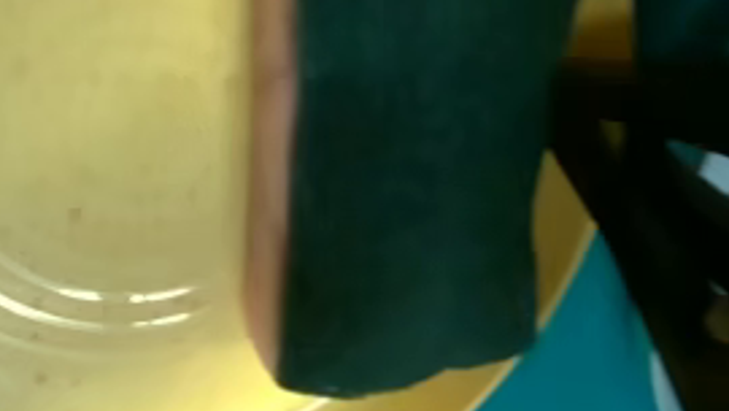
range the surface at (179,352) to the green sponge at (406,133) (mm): 74
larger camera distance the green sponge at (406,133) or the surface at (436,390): surface at (436,390)
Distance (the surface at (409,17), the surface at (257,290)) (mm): 65
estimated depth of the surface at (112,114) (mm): 162
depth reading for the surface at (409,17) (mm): 141
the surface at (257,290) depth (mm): 175
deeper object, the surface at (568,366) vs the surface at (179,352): surface at (568,366)
